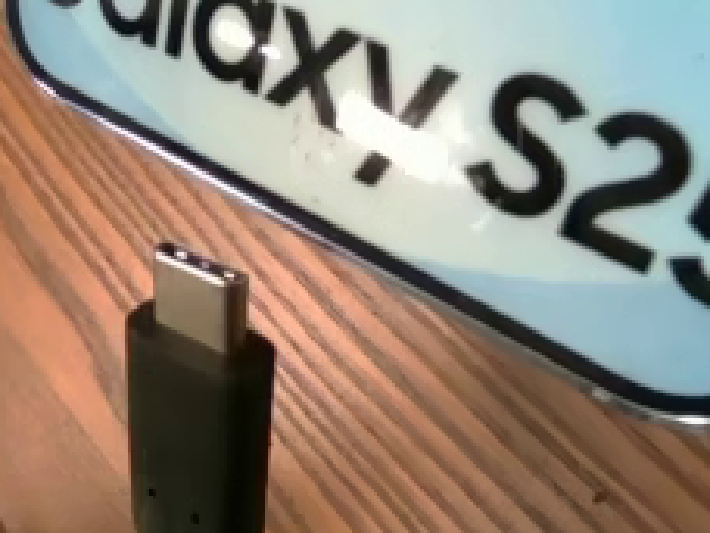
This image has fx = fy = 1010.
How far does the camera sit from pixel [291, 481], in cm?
27.9 cm.
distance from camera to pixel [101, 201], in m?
0.326 m.
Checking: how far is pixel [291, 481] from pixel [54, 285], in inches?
4.7 in.
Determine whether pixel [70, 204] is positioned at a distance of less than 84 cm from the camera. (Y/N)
Y.
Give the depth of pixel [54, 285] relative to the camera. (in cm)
34.2 cm.
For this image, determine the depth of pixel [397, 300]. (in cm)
25.7 cm.
